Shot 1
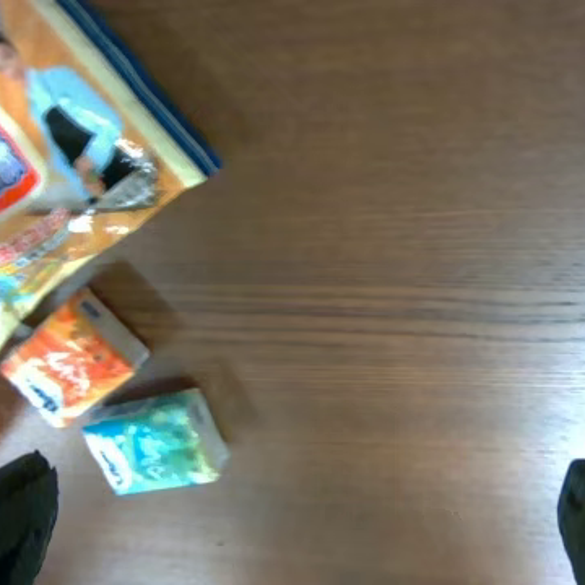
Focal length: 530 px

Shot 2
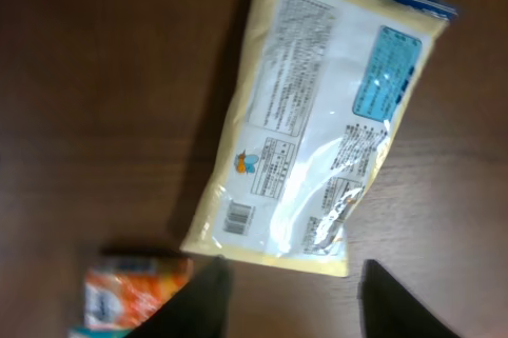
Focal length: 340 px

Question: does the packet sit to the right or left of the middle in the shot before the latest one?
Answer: left

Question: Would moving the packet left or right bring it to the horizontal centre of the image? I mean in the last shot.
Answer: left

